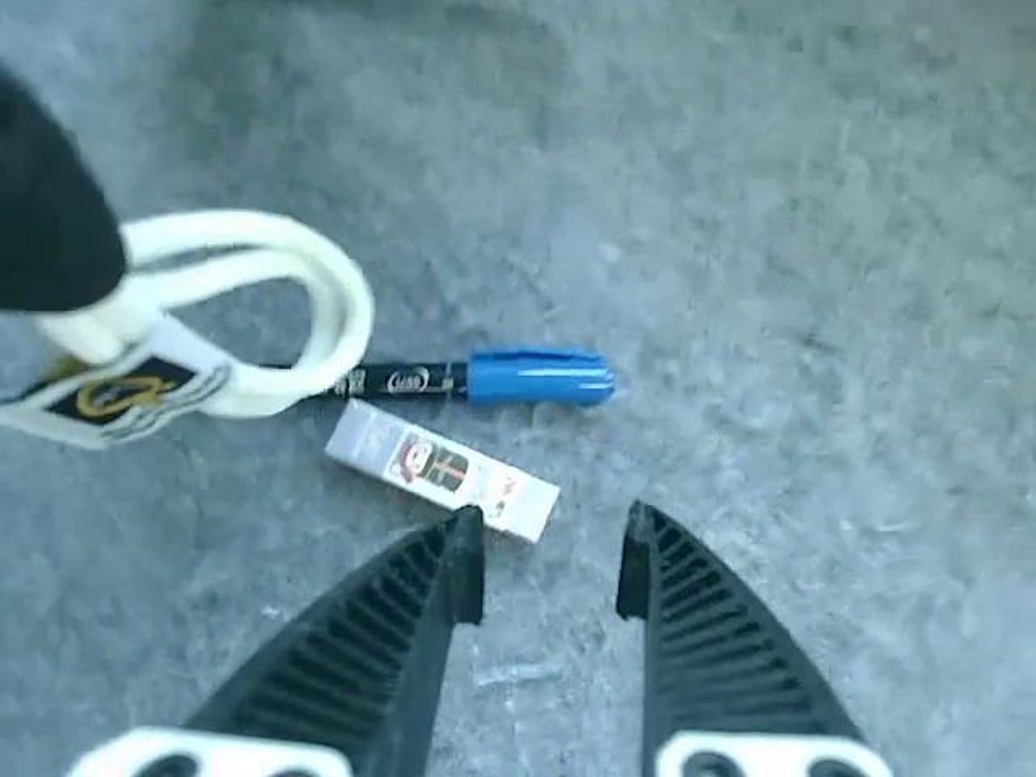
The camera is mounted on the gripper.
(1) Set the gripper width for the eraser at (441,473): how wide is it, in mm? No need to be exact.
Solution: 16 mm
(2) Estimate how far from the lens the marker at (471,381) is.
Options: 204 mm | 659 mm | 366 mm | 1185 mm
Solution: 204 mm
(3) So how far is the marker at (471,381) from the eraser at (441,473)?
Options: 13 mm | 128 mm | 60 mm | 28 mm
Solution: 28 mm
(4) What's the end-to-end length of the eraser at (441,473)?
Options: 116 mm | 61 mm
Solution: 61 mm
